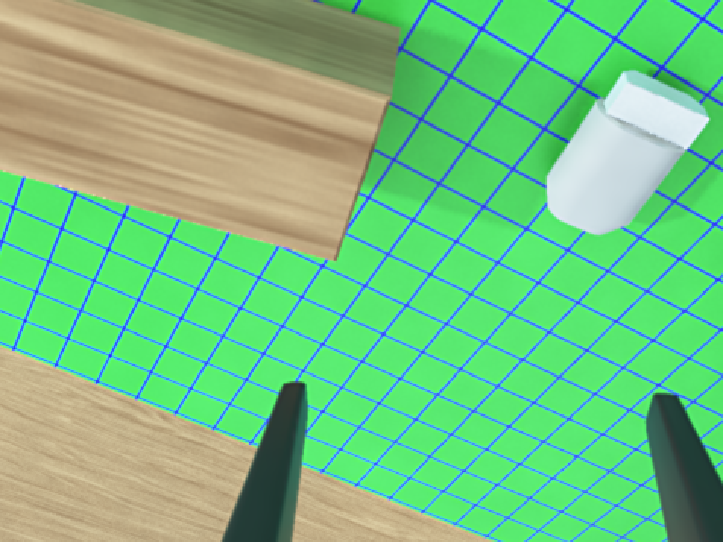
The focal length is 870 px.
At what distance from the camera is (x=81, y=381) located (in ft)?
4.627

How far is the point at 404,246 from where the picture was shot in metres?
0.238

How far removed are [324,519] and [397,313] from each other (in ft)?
4.630

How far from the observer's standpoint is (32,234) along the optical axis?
24.7 cm

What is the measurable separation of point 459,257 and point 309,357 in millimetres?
61

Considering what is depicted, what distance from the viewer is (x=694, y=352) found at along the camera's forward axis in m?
0.253

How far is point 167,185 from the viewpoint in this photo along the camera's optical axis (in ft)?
0.621

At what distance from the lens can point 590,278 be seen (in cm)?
23.9

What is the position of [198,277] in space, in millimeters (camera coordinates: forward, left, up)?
(252, 47, -2)

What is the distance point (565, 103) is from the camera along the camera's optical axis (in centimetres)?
20.7

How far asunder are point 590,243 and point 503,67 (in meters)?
0.058

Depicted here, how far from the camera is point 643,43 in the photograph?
196 millimetres

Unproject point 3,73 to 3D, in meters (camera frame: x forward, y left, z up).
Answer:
(0.176, 0.071, 0.039)
